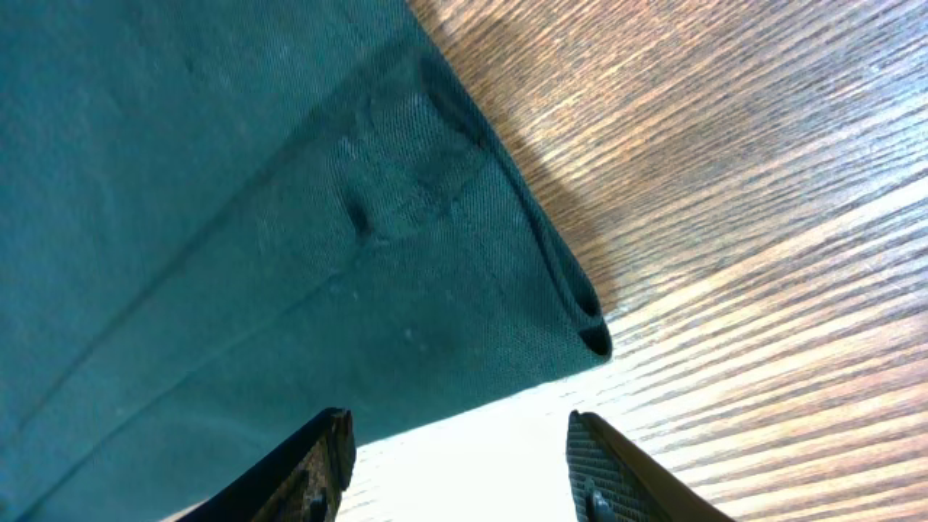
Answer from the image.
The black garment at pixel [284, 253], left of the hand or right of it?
left
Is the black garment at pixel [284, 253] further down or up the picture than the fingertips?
up
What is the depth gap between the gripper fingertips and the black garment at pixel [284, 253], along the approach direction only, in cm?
approx. 7.0cm
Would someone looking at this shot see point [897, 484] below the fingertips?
yes
